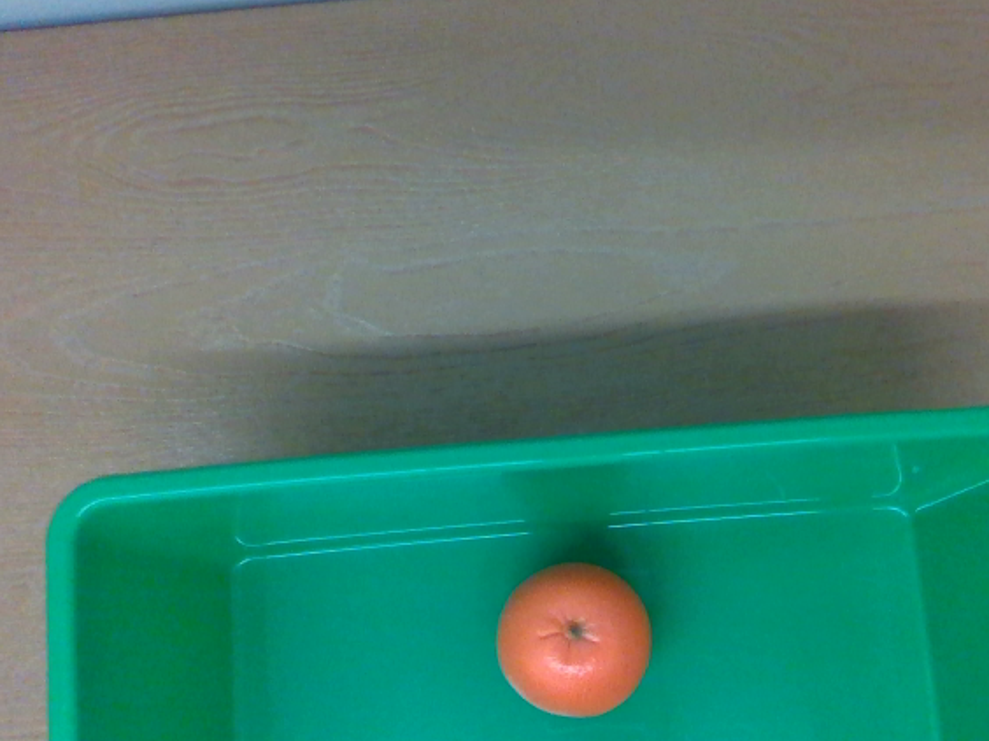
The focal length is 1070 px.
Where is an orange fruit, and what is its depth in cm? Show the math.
Pixel: (574, 626)
Edge pixels: (497, 639), (649, 639)
Size in the image = 649 - 497 = 152 px
Real size ~ 6.9 cm
Distance from the camera = focal length * real size / size in the image = 1070 * 6.9 / 152 = 48.6 cm
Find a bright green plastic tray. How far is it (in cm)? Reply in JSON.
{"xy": [870, 591], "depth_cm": 53.9}
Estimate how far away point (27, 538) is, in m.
0.554
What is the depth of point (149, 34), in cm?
59.0
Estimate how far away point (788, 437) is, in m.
0.421
